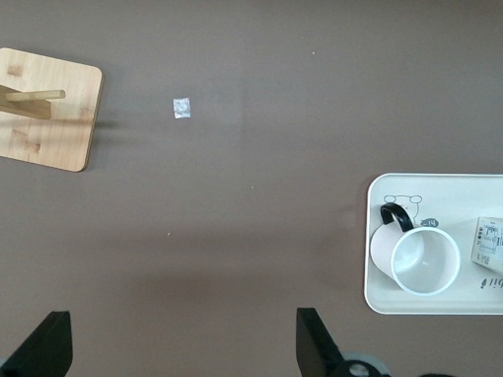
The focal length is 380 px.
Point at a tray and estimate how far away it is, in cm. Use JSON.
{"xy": [449, 203], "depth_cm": 59.1}
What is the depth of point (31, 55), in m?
0.57
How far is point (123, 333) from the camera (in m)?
0.60
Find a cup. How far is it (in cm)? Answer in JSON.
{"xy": [420, 258], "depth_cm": 59.1}
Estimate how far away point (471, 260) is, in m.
0.60
